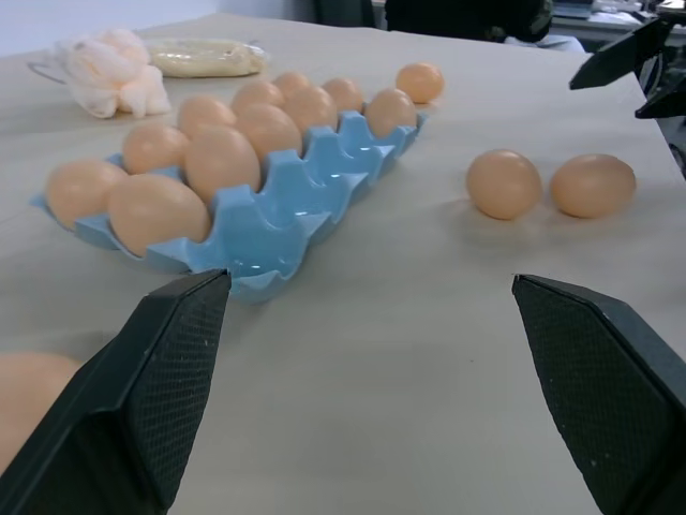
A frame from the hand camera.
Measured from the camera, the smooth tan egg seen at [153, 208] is seven inches away.
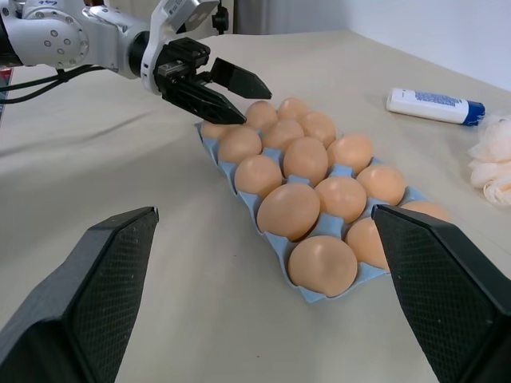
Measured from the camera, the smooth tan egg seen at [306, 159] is eleven inches away.
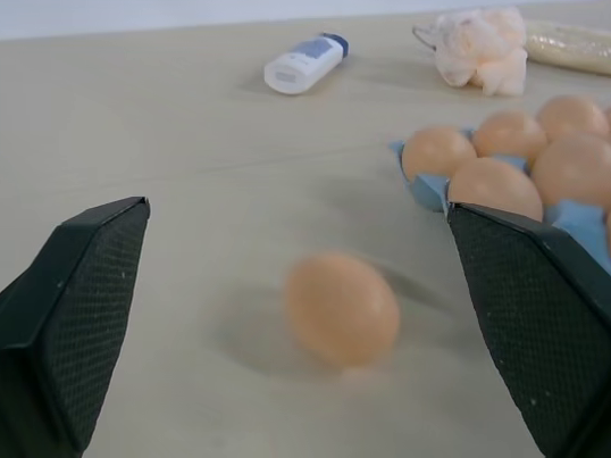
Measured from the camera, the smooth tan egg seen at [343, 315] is six inches away.
